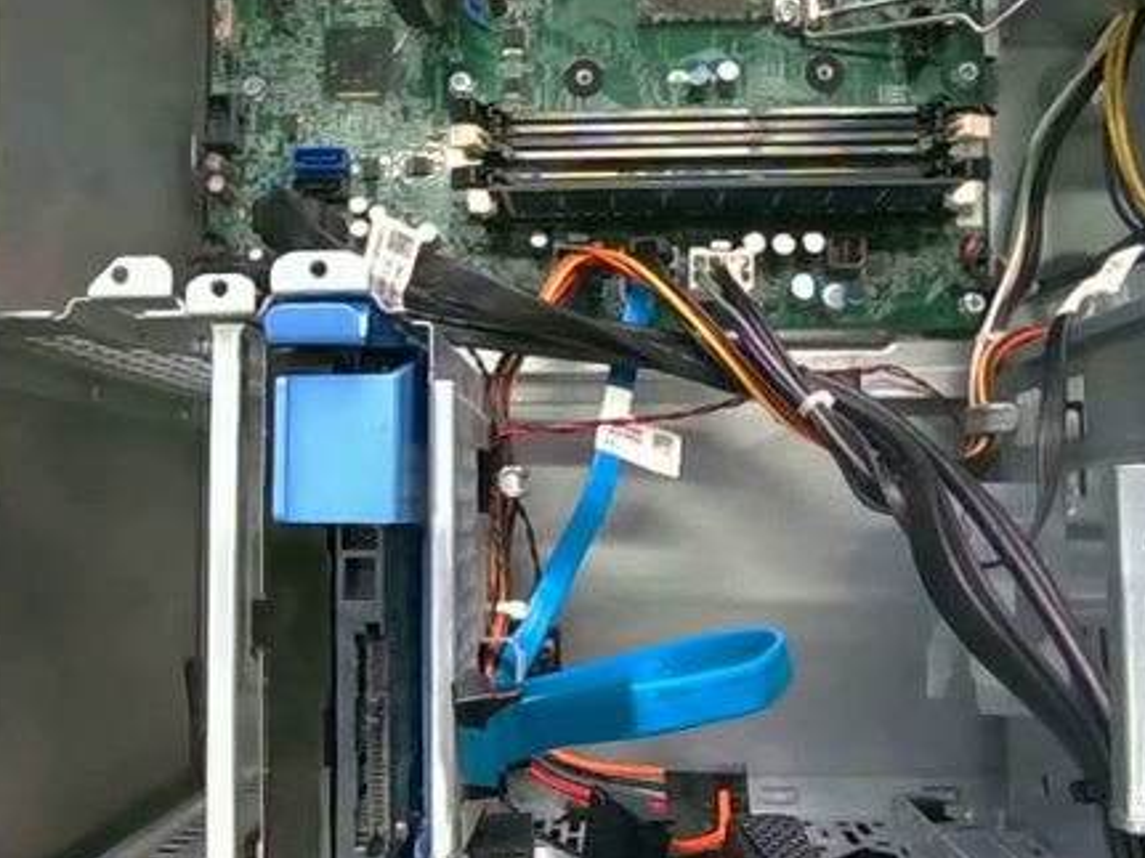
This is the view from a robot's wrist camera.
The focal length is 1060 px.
required jaw opening for the small square chip at pixel (357, 51) (millimetres): 21
